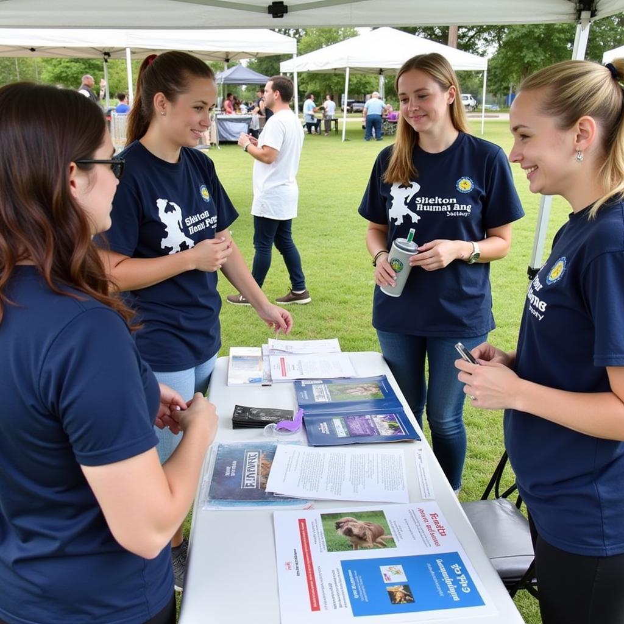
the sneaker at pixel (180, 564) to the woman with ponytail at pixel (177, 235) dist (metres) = 1.05
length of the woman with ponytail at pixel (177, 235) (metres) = 1.62
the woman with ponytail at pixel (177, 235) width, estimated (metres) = 0.36
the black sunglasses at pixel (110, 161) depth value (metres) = 1.90
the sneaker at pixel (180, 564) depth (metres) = 2.92
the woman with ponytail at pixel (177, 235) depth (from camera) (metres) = 2.74
